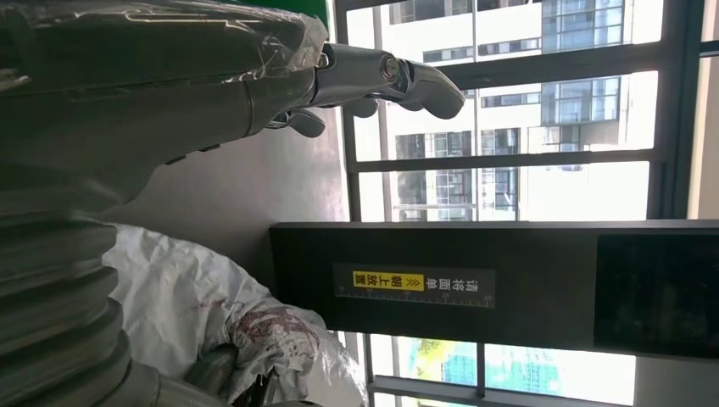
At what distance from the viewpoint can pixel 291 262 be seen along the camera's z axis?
478 millimetres

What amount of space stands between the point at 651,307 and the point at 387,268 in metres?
0.27

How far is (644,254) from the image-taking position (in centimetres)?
35.9

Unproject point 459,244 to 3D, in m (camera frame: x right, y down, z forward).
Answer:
(0.110, 0.044, 0.412)

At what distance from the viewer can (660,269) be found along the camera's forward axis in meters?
0.36

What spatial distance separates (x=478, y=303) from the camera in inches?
16.36

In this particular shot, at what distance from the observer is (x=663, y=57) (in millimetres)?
1985

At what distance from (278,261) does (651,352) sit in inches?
16.99

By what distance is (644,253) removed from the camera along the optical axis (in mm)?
359

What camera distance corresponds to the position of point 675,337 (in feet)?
1.19

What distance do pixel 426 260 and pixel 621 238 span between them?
0.20m

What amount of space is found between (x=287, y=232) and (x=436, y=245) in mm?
192

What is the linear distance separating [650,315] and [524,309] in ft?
0.39

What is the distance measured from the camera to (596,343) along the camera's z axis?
0.39m

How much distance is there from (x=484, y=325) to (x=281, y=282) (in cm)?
26.0

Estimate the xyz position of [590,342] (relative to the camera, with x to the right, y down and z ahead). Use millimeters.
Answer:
(244, 147, 387)

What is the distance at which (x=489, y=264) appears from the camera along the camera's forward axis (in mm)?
406

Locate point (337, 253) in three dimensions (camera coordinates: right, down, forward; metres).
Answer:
(-0.031, 0.059, 0.457)
